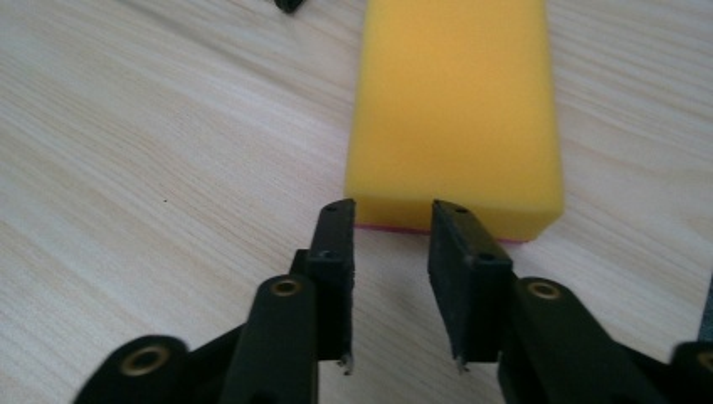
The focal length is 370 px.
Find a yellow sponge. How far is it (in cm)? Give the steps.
Location: (454, 130)
Endpoints: (353, 120), (554, 120)
Size in pixels = 554 - 353 = 201 px
Real size ≈ 6.7 cm
Distance from the camera = focal length * real size / size in pixels = 370 * 6.7 / 201 = 12.3 cm
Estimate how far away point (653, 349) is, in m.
0.123
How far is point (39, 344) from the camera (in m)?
0.125
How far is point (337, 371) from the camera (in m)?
0.121
